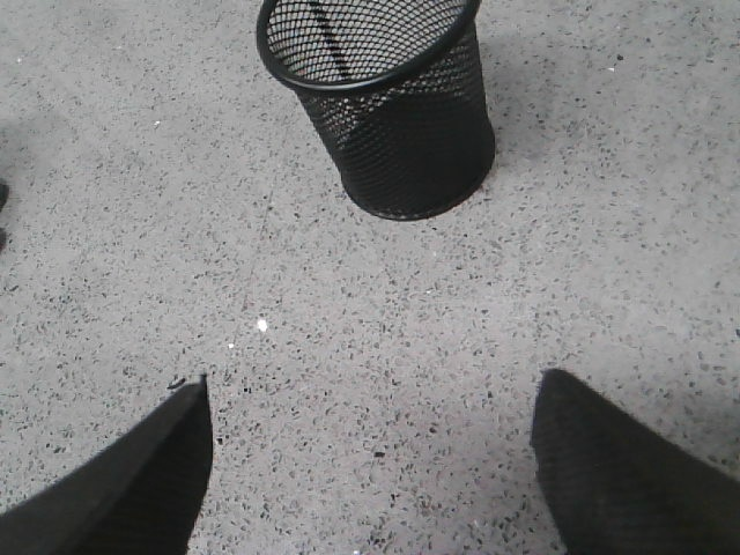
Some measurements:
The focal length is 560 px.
What would it take, sideways and vertically, for the arm to point at the bucket at <382, 104>? [m] Answer: 0.004 m to the right and 0.053 m up to line up with the bucket at <382, 104>.
If the hand keeps moving straight where it points, how far until the fingertips are level with the bucket at <382, 104>? [m] Answer: 0.121 m.
